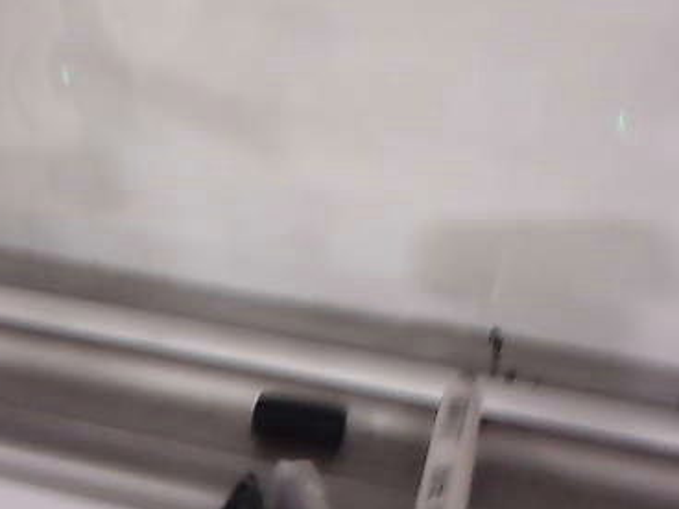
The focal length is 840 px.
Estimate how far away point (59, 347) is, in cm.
35.0
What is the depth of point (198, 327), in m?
0.332
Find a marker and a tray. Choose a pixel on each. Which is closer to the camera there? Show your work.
Marker: at (441, 487), depth ~ 25.6 cm
Tray: at (11, 332), depth ~ 35.8 cm
Depths: 25.6 < 35.8
Closer: marker
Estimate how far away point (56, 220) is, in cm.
33.3
